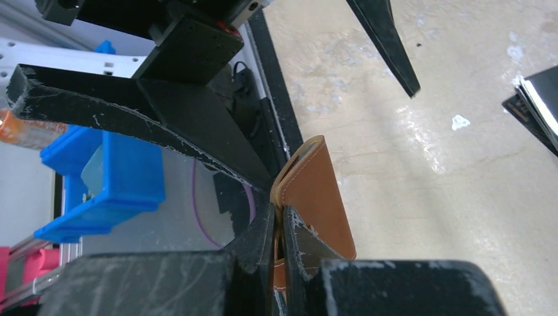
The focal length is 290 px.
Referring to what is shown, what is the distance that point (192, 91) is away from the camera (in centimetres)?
16.6

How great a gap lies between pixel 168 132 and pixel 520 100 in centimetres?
33.4

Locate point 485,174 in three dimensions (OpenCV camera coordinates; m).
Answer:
(0.205, 0.012, 0.288)

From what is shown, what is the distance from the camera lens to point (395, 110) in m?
0.349

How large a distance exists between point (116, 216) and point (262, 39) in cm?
40.0

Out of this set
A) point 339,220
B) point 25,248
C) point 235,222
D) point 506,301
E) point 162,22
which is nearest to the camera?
point 162,22

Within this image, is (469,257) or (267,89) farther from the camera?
(267,89)

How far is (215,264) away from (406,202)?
32.3 cm

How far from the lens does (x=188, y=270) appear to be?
3.2 centimetres

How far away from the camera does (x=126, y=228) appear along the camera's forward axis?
53.8cm

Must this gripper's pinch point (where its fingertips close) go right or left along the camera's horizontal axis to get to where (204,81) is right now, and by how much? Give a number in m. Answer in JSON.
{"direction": "left", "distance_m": 0.047}

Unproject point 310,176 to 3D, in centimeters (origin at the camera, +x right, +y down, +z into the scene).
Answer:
(1.6, 0.8, 17.0)

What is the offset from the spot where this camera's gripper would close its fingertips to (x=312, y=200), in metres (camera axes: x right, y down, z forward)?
(0.019, -0.003, 0.022)

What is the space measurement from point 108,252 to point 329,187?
1.765ft

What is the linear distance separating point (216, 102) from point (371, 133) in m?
0.235

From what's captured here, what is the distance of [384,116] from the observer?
35.4 cm

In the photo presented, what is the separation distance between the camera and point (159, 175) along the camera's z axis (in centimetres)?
51.5

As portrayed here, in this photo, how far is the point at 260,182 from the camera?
165mm

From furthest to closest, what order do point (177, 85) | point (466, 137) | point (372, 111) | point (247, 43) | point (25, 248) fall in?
point (25, 248)
point (247, 43)
point (372, 111)
point (466, 137)
point (177, 85)

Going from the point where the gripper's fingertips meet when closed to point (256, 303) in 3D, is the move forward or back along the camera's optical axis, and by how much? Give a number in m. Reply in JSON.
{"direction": "back", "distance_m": 0.095}

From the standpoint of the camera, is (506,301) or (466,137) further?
(466,137)

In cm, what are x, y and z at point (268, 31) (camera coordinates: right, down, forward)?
(-2.8, -22.5, 49.0)

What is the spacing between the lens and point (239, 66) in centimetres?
49.9

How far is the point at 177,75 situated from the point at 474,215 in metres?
0.299

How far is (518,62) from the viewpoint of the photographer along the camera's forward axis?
0.296 metres

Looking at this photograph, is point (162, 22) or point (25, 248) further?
point (25, 248)

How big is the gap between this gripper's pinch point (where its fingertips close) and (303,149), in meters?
0.047
